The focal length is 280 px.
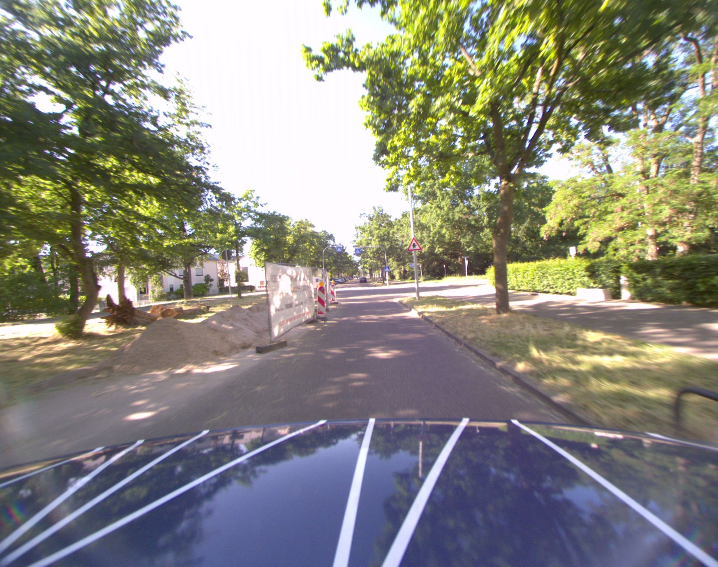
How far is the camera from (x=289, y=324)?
754cm

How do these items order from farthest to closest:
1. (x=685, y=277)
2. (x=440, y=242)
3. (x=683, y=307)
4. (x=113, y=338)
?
1. (x=440, y=242)
2. (x=113, y=338)
3. (x=683, y=307)
4. (x=685, y=277)

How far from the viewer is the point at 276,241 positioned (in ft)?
97.5

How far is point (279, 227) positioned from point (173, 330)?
26.4 metres

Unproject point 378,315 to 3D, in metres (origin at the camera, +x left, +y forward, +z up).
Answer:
(-0.88, 11.94, -1.37)

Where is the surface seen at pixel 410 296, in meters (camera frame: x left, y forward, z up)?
(-3.95, 20.97, -0.97)

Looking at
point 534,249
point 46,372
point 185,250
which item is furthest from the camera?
point 534,249

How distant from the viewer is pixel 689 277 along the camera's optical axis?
6.58 meters

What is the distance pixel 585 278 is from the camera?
996 cm

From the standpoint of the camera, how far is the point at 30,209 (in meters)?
9.21

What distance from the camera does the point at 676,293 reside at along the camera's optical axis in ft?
23.5

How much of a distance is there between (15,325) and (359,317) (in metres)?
19.0

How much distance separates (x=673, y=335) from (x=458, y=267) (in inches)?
1626

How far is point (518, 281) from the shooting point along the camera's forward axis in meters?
14.0

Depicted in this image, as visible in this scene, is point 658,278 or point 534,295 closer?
point 658,278

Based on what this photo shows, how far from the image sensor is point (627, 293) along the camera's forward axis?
853cm

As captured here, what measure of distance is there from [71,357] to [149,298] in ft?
147

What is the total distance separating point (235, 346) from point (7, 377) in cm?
402

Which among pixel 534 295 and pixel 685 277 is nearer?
pixel 685 277

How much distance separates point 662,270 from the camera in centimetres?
729

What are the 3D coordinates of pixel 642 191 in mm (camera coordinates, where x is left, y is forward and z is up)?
(-15817, 14594, 5137)

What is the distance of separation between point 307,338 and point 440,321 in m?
4.11

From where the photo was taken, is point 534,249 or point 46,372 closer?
point 46,372
